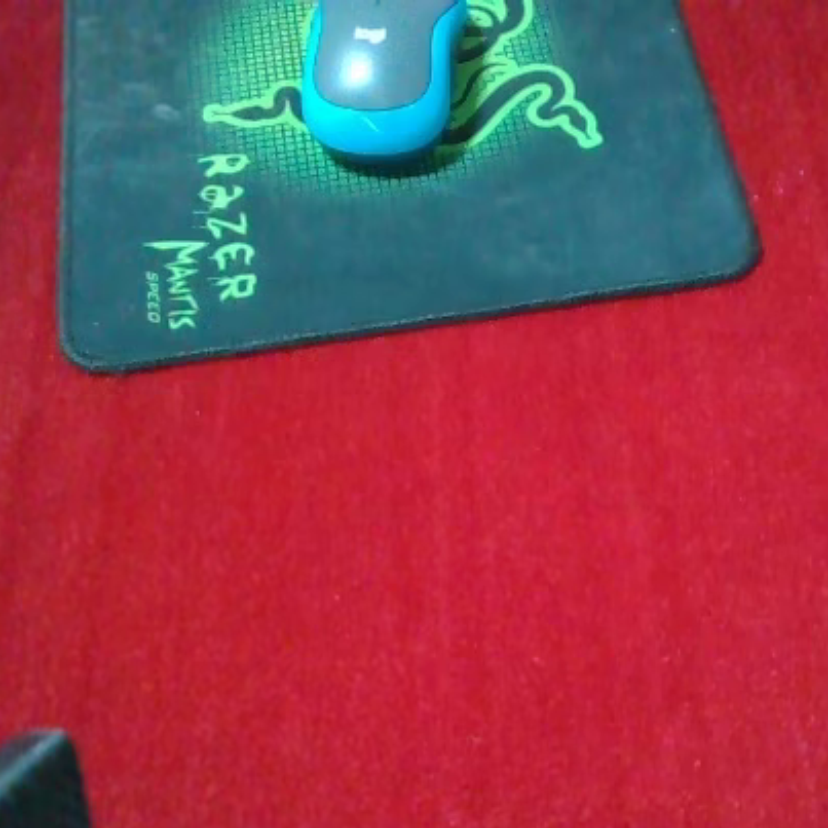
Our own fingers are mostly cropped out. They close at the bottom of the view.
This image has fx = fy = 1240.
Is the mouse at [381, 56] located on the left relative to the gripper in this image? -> Yes.
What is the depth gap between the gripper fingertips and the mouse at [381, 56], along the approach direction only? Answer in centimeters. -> 37.5
